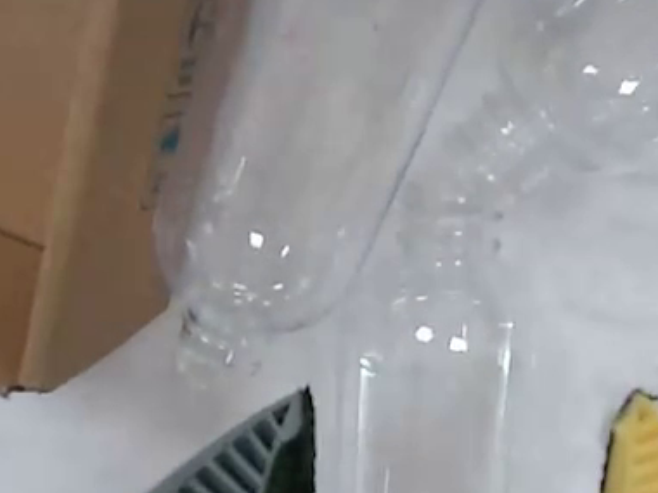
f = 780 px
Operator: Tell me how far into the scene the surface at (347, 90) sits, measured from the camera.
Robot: It's about 0.173 m away.
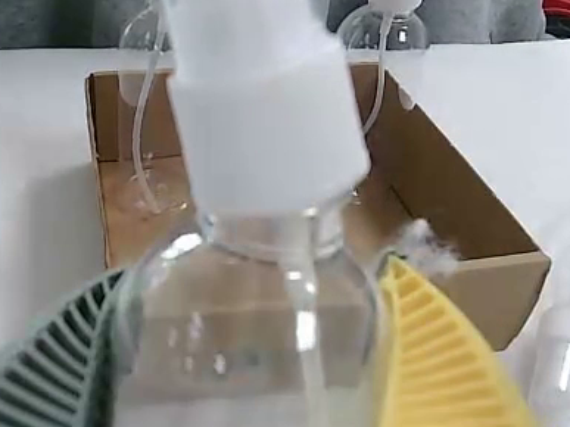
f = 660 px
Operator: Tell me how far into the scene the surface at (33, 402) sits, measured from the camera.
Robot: It's about 0.090 m away.
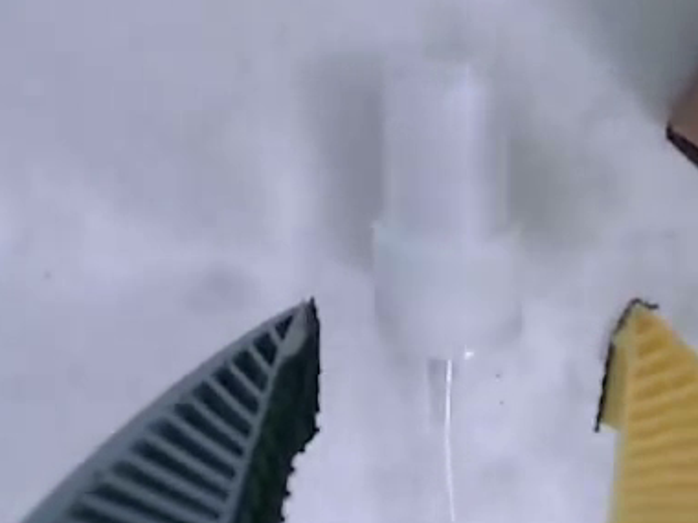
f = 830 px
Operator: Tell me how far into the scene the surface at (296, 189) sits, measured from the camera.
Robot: It's about 0.136 m away.
